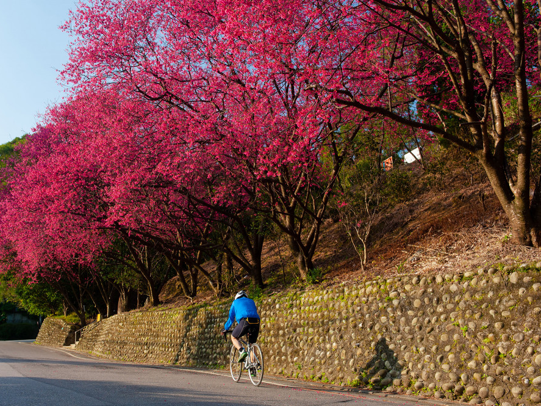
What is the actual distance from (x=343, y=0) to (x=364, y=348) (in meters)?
7.16

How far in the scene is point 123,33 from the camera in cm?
1301

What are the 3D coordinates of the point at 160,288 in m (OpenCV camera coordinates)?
(-6.07, 4.72, 25.22)

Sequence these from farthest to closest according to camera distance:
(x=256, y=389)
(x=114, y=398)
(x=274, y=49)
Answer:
1. (x=274, y=49)
2. (x=256, y=389)
3. (x=114, y=398)

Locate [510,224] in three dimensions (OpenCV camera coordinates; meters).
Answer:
(4.47, 0.41, 8.67)

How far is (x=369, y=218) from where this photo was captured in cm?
1184

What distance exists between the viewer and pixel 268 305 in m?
12.2

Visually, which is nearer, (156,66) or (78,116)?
(156,66)

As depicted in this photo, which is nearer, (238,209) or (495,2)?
(495,2)

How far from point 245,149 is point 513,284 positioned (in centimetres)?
689

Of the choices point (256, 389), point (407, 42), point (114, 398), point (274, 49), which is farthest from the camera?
point (407, 42)

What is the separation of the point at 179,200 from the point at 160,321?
555cm

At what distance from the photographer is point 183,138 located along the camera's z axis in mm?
12020

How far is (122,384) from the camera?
8.32 metres

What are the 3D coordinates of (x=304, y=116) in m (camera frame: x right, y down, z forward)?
(0.69, -1.75, 9.40)

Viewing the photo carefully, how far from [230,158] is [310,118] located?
4425mm

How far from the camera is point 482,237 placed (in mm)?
8967

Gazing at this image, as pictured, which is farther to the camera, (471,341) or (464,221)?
(464,221)

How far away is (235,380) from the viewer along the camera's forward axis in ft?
32.3

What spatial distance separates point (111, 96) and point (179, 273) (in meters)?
8.66

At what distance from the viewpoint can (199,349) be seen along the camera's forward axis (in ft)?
48.9

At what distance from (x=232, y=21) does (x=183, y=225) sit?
966 cm

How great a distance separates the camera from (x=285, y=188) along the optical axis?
1281 cm
